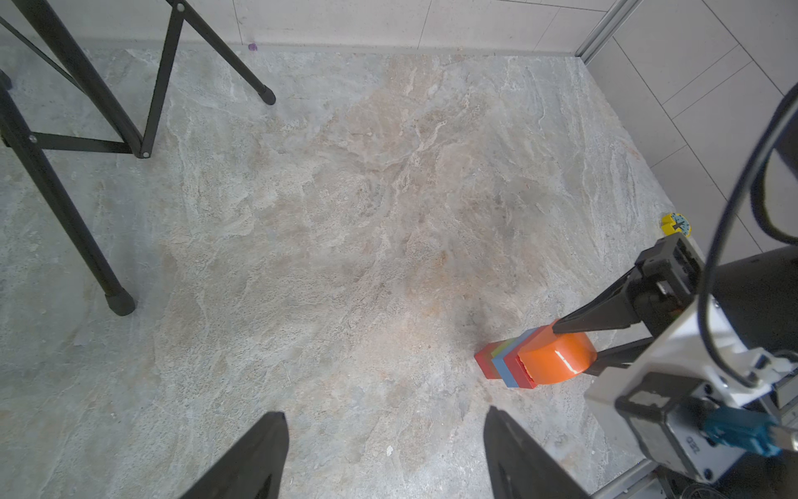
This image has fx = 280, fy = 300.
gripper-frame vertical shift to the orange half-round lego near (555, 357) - down: 96 millimetres
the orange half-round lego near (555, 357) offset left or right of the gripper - right: 150 millimetres
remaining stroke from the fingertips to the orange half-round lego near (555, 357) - 124 millimetres
